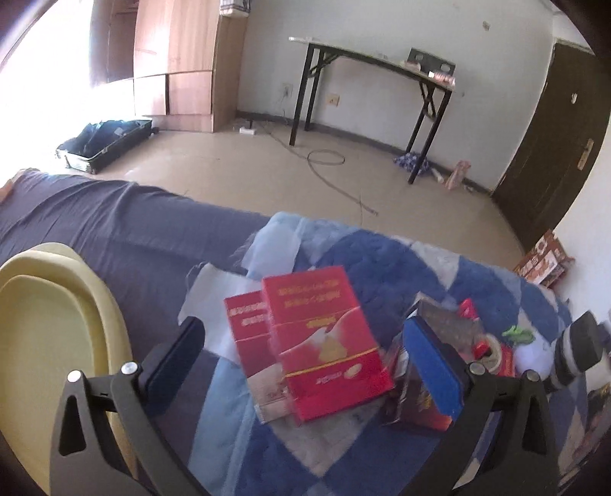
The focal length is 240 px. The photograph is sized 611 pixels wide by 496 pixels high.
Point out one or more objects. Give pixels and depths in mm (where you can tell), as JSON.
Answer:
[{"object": "pale yellow plastic tub", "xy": [50, 343]}, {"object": "big red carton", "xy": [325, 343], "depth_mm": 120}, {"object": "dark glossy box", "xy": [420, 401], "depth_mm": 101}]

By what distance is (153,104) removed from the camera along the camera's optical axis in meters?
1.182

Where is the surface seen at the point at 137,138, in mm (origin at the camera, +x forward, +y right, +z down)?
(1155, -1118, -778)

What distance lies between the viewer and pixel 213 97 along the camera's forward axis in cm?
118.0

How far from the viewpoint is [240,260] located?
0.199 metres

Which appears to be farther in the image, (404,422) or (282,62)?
(282,62)

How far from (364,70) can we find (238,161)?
1087mm

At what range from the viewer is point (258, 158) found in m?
1.226

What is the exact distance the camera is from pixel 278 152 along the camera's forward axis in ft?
4.293

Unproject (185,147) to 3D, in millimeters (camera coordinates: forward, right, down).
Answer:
(1218, -732, -656)

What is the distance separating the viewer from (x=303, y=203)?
3.423 feet

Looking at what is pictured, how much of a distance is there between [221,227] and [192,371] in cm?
13.6

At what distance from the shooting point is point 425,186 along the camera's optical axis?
4.651 feet

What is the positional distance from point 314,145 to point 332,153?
0.139m

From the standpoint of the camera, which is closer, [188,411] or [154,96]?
[188,411]

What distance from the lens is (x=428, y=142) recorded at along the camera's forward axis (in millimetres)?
1153

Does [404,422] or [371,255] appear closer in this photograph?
[404,422]

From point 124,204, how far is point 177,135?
1507 mm
